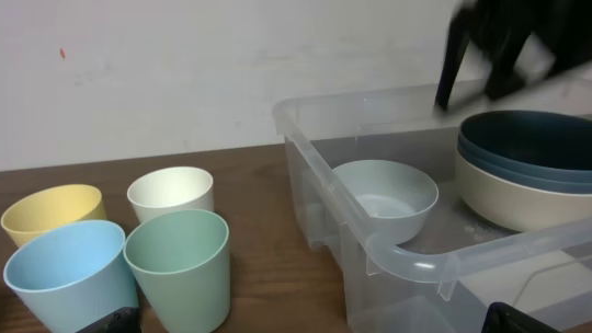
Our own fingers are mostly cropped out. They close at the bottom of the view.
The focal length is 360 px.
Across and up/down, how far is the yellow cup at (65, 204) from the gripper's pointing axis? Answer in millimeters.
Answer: Left: 228 mm, down: 81 mm
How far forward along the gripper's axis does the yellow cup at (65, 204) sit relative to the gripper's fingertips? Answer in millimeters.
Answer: 228 mm
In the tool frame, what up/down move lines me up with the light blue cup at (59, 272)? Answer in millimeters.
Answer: Down: 106 mm
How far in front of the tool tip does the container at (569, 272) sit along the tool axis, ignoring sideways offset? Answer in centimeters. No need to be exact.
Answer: 10 cm
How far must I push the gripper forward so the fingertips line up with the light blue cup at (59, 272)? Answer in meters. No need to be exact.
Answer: 0.16 m
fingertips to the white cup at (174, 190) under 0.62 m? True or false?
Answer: True
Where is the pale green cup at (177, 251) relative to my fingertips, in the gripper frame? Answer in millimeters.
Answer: Left: 111 mm, down: 106 mm, forward: 187 mm
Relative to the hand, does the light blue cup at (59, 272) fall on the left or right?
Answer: Left
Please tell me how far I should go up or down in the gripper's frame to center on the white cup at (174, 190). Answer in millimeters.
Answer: Down: 81 mm
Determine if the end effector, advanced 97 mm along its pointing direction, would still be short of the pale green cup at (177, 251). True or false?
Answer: True
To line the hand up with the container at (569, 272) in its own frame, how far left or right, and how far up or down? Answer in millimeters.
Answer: Right: 164 mm, down: 65 mm
